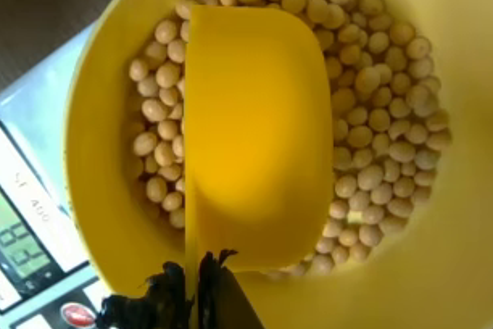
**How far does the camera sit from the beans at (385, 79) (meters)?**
Looks like 0.154 meters.

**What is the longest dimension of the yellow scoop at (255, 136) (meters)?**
Best guess, 0.065 meters.

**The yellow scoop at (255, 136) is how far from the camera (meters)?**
The camera is 0.121 meters from the yellow scoop at (255, 136).

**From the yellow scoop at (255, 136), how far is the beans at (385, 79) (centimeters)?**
About 5.7 centimeters, straight-line.

